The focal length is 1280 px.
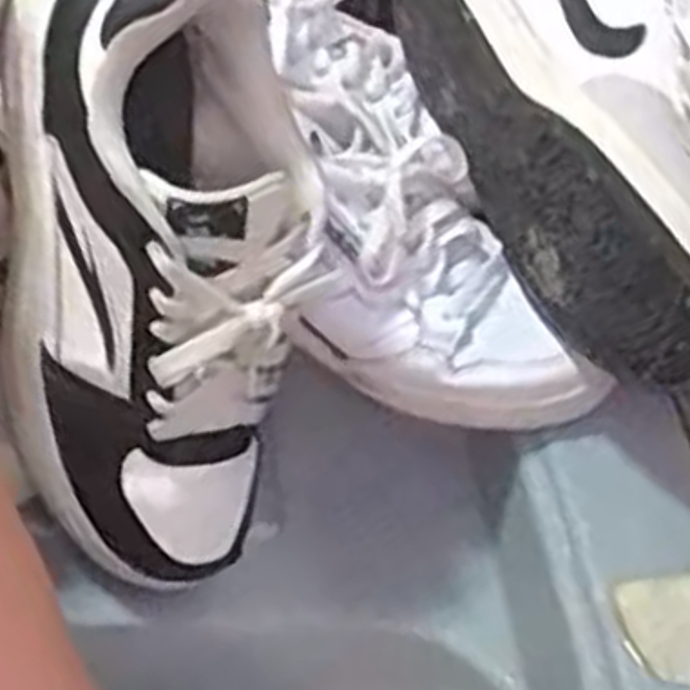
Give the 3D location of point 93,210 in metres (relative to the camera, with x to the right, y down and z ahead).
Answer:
(-0.097, -0.052, 0.488)

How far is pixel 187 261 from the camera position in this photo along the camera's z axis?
0.482 meters

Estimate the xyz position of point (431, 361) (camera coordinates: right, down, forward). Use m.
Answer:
(0.039, 0.007, 0.570)

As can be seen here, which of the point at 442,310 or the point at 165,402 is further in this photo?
the point at 442,310

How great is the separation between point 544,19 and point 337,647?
30.3cm

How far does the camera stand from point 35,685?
40.1cm

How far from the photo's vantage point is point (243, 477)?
1.841 ft

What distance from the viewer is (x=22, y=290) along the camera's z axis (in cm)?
53.3

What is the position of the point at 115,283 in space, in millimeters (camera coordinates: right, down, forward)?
(-90, -24, 495)

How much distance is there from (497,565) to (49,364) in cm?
23.8

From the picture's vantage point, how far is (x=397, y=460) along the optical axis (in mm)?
651

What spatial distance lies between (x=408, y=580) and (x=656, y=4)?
0.287m

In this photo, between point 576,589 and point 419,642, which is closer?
point 576,589

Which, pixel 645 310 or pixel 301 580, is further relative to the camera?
pixel 301 580

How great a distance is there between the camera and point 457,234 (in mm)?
596

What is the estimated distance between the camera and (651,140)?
1.680 feet

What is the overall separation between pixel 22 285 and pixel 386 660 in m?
0.244

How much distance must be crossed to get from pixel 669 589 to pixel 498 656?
102 mm

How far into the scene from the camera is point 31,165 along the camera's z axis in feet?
1.698

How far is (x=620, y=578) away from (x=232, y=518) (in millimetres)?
168

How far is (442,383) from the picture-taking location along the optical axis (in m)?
0.573
